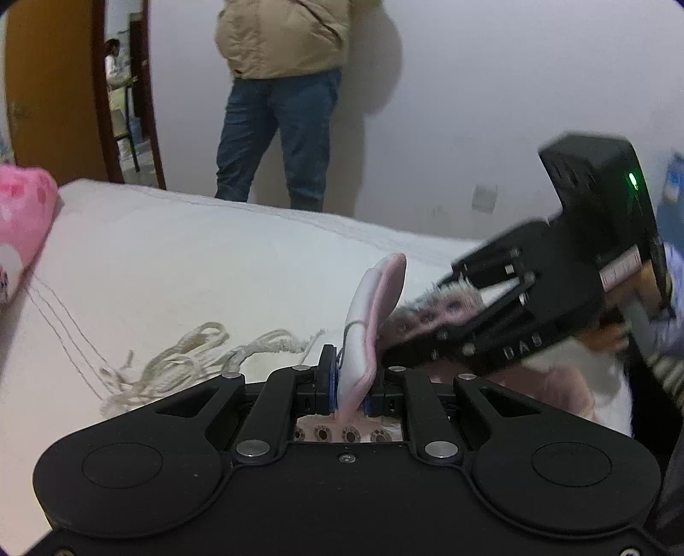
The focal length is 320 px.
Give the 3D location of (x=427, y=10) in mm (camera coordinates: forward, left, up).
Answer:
(743, -251, 865)

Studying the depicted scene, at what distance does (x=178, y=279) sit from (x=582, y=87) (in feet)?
3.865

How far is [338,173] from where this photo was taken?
1.220 metres

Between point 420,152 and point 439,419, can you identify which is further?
point 420,152

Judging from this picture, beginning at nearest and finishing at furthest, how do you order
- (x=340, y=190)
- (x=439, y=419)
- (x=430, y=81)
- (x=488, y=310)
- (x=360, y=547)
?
(x=360, y=547) < (x=439, y=419) < (x=488, y=310) < (x=430, y=81) < (x=340, y=190)

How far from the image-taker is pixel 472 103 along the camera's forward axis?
88.0 centimetres

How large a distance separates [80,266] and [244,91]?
2.223ft

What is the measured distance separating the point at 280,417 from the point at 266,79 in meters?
0.918

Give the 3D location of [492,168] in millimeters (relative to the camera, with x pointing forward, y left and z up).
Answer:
(974, -489, 371)

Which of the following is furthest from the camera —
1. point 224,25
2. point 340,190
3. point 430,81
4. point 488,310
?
point 340,190

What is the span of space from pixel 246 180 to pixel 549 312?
1048 mm

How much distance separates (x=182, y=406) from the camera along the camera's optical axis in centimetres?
7.4

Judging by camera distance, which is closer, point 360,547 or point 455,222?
point 360,547

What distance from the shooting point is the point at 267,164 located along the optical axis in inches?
50.83

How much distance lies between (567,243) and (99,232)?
69.2cm

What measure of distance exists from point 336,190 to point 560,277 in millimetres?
1195

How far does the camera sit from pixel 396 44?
2.795 ft

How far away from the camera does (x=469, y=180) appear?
1034 millimetres

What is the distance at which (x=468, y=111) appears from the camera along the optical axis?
900mm

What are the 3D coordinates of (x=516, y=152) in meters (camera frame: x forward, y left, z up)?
(0.905, -0.557, 0.416)

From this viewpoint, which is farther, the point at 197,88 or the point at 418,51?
the point at 197,88

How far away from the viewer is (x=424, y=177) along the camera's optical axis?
109.8 centimetres

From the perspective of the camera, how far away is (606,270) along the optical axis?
0.119 m
